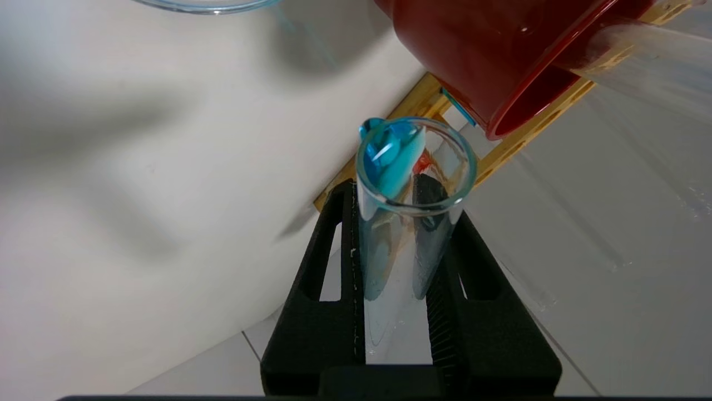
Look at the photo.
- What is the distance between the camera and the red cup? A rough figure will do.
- It's roughly 12 cm from the lens.
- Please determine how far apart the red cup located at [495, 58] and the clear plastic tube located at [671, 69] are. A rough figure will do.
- Approximately 5 cm.
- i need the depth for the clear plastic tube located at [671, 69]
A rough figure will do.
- About 9 cm.
